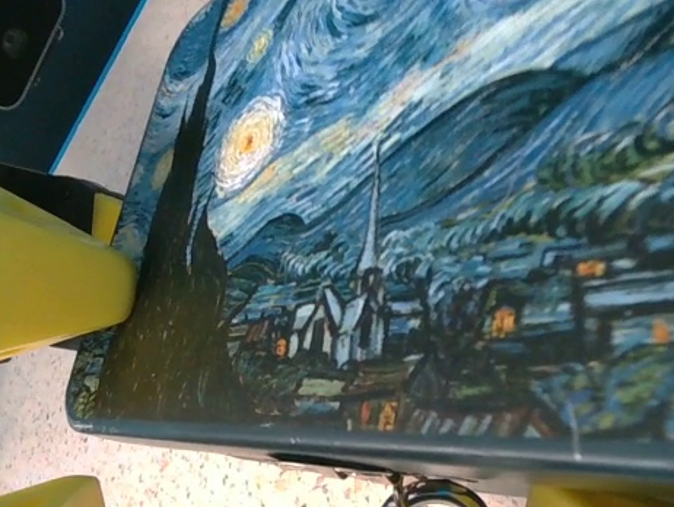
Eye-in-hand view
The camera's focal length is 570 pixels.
distance between the tin near column 451, row 184 and the point at column 181, row 342: 6 cm
front-most of the point at column 200, row 479, the tin near column 451, row 184: the tin near column 451, row 184
the point at column 134, row 460 camera range: 25 cm
distance camera to the point at column 164, row 479: 22 cm
Euclidean distance the point at column 134, row 460 to the point at column 121, row 224: 14 cm
the point at column 121, row 224 depth: 15 cm
measured depth of the point at column 207, row 135: 13 cm
viewer distance to the point at column 181, row 342: 11 cm
